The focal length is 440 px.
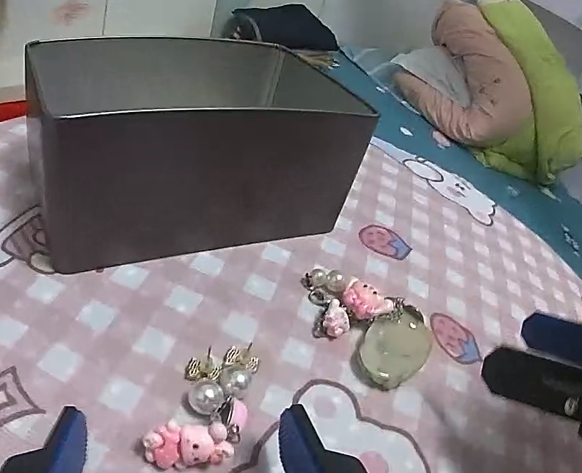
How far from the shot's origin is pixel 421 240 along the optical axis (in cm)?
25.9

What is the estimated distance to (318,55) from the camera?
1421 mm

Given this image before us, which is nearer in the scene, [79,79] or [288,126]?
[288,126]

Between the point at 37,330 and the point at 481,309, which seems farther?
the point at 481,309

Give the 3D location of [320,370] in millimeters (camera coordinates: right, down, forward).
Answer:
(12, 50, 163)

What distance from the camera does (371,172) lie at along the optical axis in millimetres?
306

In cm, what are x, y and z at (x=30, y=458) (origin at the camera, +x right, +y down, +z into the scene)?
(-5.2, 4.5, 7.1)

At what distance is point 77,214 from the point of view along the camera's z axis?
0.144m

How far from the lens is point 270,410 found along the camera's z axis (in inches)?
5.59

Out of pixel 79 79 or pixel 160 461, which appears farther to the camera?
pixel 79 79

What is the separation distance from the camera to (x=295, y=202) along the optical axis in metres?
0.203

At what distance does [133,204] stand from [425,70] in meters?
1.542

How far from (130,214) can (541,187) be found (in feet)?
5.415

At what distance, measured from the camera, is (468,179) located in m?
1.189

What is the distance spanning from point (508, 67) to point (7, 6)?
1.558 meters

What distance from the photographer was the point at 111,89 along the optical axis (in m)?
0.210

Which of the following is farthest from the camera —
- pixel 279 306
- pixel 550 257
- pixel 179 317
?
pixel 550 257

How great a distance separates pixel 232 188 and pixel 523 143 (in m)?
1.422

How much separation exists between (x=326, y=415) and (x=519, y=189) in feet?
4.669

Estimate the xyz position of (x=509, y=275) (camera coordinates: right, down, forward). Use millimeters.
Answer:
(147, 20, 270)

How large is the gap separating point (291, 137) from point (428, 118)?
142.6cm

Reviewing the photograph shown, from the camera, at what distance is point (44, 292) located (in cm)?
14.7

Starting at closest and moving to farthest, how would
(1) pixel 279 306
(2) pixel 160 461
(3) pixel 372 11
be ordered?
(2) pixel 160 461
(1) pixel 279 306
(3) pixel 372 11
